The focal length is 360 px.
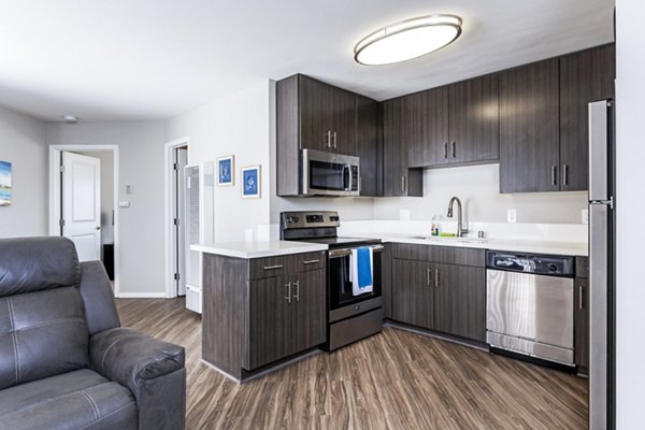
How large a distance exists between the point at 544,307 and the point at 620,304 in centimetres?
181

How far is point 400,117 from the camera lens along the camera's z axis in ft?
12.8

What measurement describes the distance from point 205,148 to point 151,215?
4.86 ft

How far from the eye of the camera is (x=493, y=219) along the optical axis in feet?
11.5

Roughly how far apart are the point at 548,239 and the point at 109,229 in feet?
22.5

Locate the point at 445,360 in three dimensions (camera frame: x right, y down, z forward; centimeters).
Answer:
(96, 114, 283)

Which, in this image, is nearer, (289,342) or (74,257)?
(74,257)

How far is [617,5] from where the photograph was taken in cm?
100

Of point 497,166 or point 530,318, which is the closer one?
point 530,318

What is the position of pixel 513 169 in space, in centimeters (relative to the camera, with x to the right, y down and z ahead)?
(164, -39, 311)

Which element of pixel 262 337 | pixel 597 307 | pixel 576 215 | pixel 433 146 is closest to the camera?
pixel 597 307

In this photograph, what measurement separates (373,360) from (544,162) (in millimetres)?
2109

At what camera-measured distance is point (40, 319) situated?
164 centimetres

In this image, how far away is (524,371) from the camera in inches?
104

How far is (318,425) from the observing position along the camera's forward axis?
198 centimetres

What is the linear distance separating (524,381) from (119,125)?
17.7 feet

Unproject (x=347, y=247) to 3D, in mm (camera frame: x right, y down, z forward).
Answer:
(219, 284, 3135)

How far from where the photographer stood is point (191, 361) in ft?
9.26

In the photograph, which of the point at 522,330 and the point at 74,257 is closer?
the point at 74,257

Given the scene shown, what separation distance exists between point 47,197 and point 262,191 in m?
3.46

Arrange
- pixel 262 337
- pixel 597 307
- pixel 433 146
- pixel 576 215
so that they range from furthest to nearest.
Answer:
pixel 433 146 > pixel 576 215 > pixel 262 337 > pixel 597 307

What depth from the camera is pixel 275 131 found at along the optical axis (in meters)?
3.39

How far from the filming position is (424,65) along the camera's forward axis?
9.95 feet
